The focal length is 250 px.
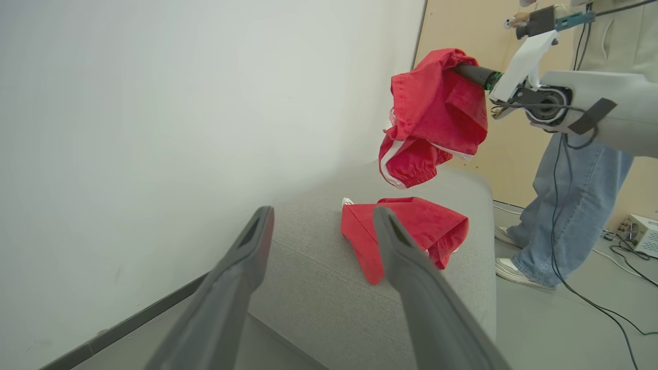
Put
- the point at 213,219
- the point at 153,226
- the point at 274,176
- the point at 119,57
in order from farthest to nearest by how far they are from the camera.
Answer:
the point at 274,176 → the point at 213,219 → the point at 153,226 → the point at 119,57

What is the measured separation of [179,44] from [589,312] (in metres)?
1.684

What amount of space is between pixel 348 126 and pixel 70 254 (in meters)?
1.312

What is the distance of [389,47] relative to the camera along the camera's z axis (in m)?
1.637

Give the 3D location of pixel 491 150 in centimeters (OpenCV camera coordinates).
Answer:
(120.1, -33.9, 181.4)

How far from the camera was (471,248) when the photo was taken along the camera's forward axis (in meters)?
0.577

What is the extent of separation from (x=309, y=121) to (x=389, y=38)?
0.970m

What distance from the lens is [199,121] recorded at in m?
0.690

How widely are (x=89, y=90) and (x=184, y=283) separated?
1.948ft

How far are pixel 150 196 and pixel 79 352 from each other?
419mm

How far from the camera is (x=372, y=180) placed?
92.1cm

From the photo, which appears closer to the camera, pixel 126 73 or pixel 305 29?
pixel 126 73

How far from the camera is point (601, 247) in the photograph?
4.638 ft

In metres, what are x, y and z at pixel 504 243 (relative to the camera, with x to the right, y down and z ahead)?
(0.950, 0.253, 1.321)

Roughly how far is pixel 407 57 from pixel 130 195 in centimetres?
213.2

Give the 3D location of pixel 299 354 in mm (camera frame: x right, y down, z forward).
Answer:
(-68, 364, 566)

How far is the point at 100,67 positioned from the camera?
0.472 m

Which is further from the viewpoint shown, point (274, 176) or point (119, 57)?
point (274, 176)

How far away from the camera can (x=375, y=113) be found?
1.804m

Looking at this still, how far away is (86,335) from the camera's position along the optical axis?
0.575 m

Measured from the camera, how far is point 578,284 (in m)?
1.101

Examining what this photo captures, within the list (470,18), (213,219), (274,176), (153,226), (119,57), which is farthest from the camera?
(470,18)

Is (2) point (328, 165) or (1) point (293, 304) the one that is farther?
(2) point (328, 165)
